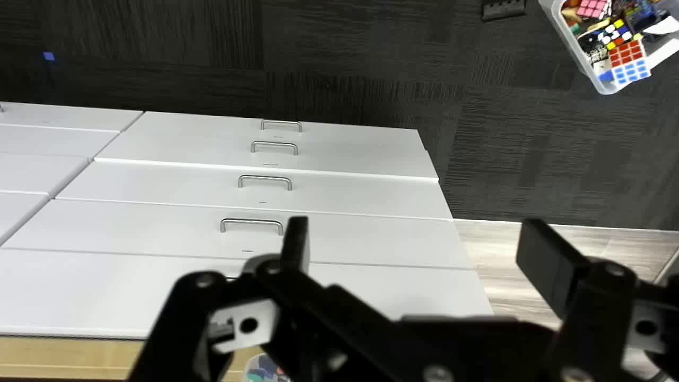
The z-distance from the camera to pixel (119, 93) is 46 inches.
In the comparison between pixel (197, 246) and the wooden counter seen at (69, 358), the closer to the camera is the wooden counter seen at (69, 358).
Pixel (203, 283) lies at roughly 4 inches from the camera.
